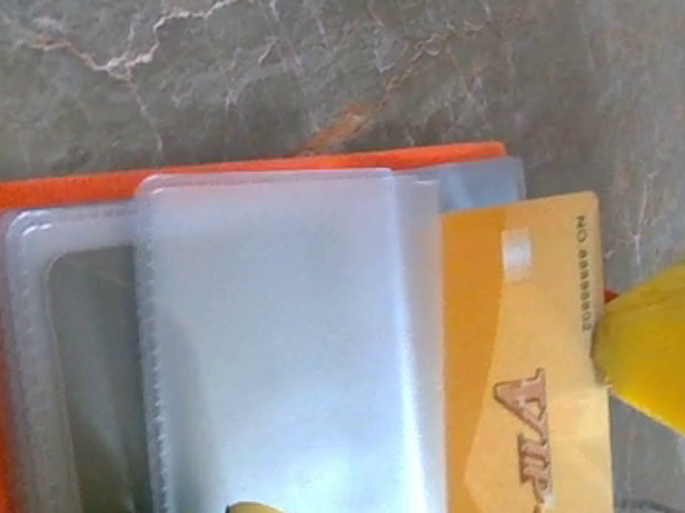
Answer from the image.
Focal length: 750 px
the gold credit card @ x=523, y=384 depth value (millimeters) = 156
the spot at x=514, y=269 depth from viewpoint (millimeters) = 153
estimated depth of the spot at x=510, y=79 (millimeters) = 220
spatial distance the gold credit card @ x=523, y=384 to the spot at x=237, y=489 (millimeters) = 77
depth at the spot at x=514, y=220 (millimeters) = 152
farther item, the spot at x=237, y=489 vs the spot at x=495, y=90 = spot at x=495, y=90
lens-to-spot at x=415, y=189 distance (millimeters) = 127
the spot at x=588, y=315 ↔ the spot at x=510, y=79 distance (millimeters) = 79
